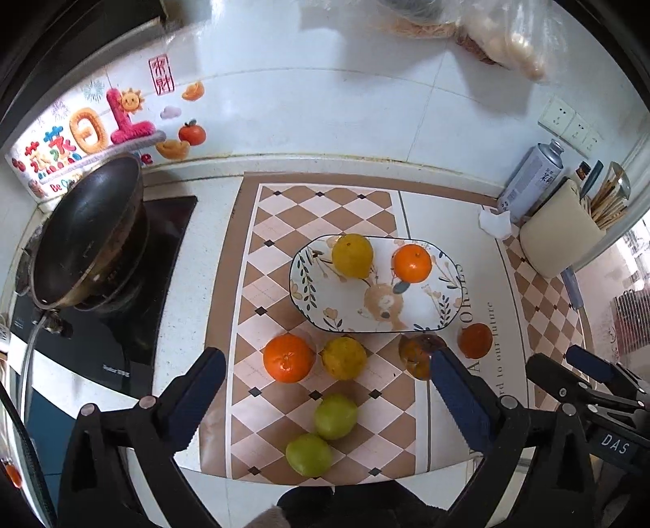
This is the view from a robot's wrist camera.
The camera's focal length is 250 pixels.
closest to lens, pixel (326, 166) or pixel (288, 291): pixel (288, 291)
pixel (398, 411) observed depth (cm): 30.3
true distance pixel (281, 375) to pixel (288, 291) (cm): 13.4
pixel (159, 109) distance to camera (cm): 30.9
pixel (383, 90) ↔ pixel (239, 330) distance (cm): 44.8
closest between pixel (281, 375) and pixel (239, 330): pixel (281, 375)
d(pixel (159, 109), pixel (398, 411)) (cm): 65.4
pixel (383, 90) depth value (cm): 32.4
